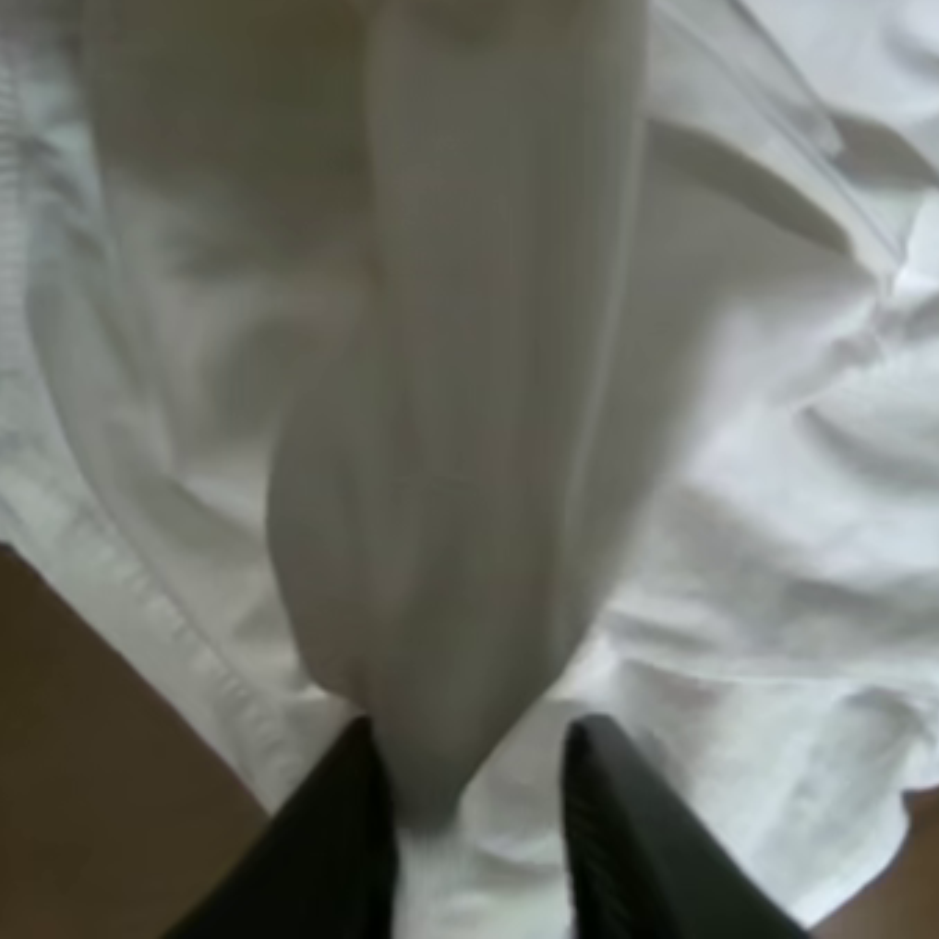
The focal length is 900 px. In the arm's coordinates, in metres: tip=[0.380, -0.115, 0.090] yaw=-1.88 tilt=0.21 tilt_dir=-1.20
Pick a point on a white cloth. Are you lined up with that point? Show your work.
White cloth: at (743, 292)
Where the gripper would land: (404, 454)
Offset right in the picture ≈ 0.066 m
Offset up in the picture ≈ 0.035 m
Picture right, in the arm's axes = (cos(yaw), sin(yaw)) = (cos(-1.88), sin(-1.88)) = (-0.304, -0.953)
Picture up, in the arm's axes = (-sin(yaw), cos(yaw)) = (0.953, -0.304)
Move = offset right × picture right + offset up × picture up = 0.066 × (-0.304, -0.953) + 0.035 × (0.953, -0.304) = (0.013, -0.074) m
Goal = tip + move = (0.380, -0.115) + (0.013, -0.074) = (0.393, -0.189) m
Distance to move = √(0.013² + (-0.074)²) = 0.075 m
Lined up (within 0.02 m)? 0.075 ≥ 0.02, so no
